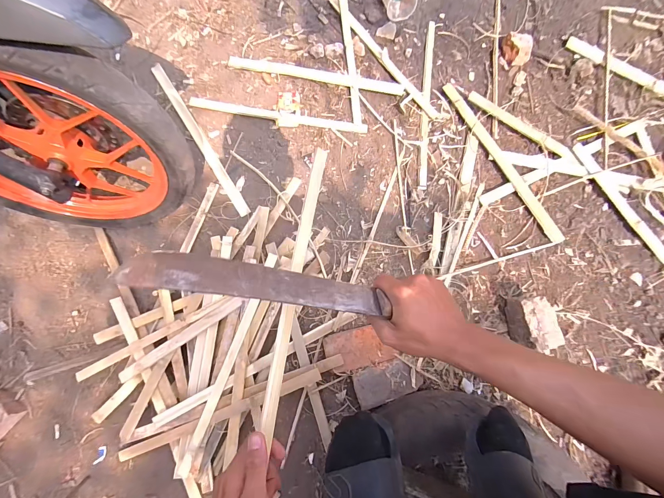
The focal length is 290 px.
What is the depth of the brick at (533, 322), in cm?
69.9
